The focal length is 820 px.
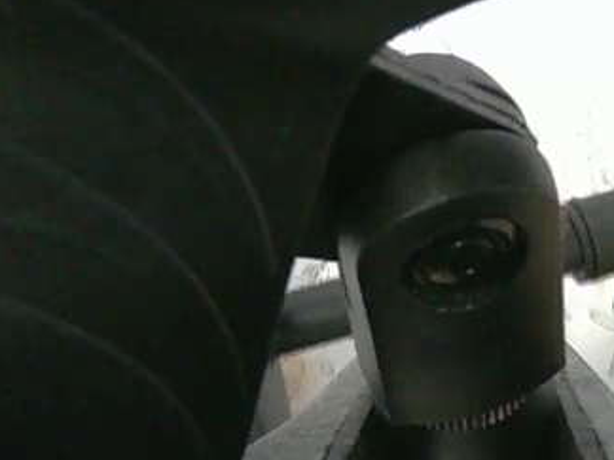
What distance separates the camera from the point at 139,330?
72 mm

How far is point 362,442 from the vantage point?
0.327 feet

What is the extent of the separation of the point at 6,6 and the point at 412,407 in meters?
0.064

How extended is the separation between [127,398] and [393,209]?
0.103 feet

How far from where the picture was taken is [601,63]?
0.995 ft

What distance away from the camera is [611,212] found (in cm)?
21.4

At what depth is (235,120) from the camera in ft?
0.218

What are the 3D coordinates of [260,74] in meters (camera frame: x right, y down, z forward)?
(-0.003, -0.012, 0.065)

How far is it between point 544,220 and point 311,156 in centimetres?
3.3

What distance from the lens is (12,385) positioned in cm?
7.1

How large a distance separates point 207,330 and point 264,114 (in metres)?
0.020

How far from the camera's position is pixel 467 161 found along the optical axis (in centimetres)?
8.6

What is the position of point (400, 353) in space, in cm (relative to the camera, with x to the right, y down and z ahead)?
(1.1, 1.4, 9.6)

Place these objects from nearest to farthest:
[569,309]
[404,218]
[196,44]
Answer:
1. [196,44]
2. [404,218]
3. [569,309]

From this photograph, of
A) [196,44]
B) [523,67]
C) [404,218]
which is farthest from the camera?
[523,67]

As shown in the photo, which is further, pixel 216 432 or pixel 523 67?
pixel 523 67

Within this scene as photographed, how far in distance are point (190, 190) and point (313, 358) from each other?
21.2 cm

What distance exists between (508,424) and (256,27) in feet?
0.230

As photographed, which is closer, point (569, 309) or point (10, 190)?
point (10, 190)

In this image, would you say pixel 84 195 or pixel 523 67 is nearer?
pixel 84 195

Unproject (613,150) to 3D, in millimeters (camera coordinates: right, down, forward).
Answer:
(111, -29, 284)

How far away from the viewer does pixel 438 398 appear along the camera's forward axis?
100mm

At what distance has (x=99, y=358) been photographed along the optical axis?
0.237ft
